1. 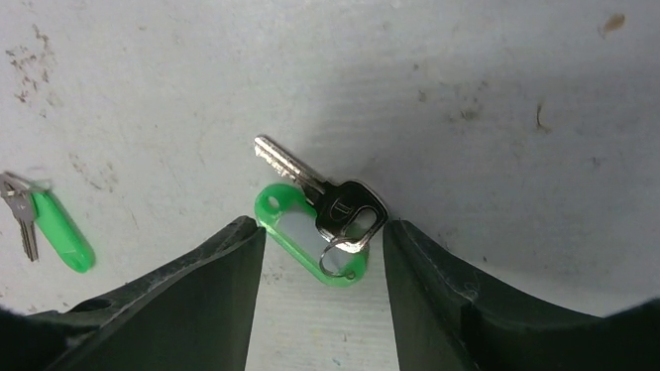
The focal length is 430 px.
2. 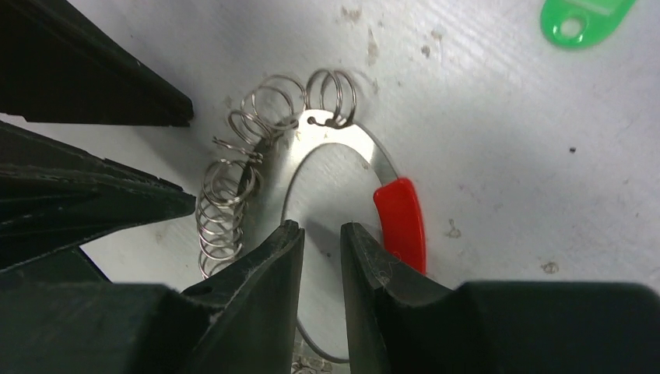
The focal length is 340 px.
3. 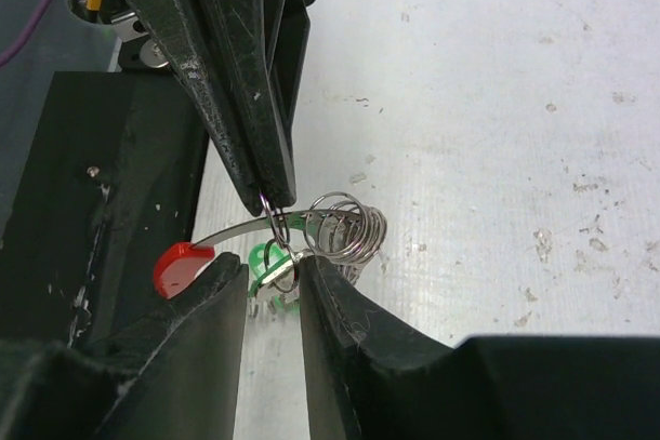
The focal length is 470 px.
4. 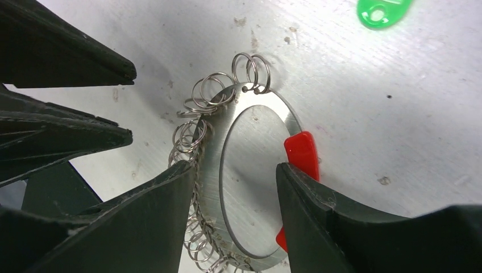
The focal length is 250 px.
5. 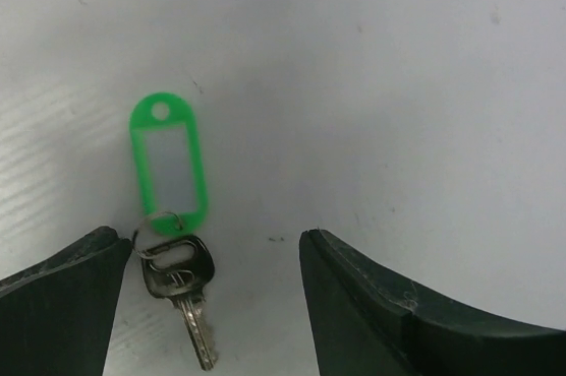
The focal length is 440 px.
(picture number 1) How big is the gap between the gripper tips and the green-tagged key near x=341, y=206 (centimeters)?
0.9 cm
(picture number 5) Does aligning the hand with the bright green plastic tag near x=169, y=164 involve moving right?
No
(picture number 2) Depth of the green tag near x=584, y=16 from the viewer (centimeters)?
10.6 cm
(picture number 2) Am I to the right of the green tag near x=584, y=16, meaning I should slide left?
No
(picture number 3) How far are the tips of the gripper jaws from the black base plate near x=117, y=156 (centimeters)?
23.4 cm
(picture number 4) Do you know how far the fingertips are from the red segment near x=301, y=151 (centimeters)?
4.1 cm
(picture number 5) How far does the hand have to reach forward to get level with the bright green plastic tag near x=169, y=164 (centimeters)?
1.8 cm
